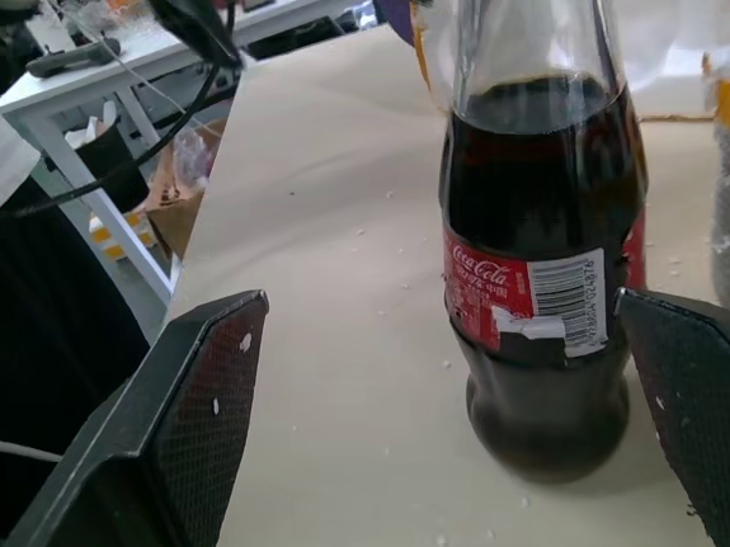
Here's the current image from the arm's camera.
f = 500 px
- closer to camera: the spot at pixel 648,366 or the spot at pixel 225,138?
- the spot at pixel 648,366
- Which has the larger distance to the camera, the spot at pixel 179,286 or the spot at pixel 462,177?
- the spot at pixel 179,286
- In three-dimensional space, how far apart are the spot at pixel 462,177 and the spot at pixel 648,366? [inches]
- 2.4 in
- From the camera, how far is the spot at pixel 351,244? [inches]
- 12.1 in
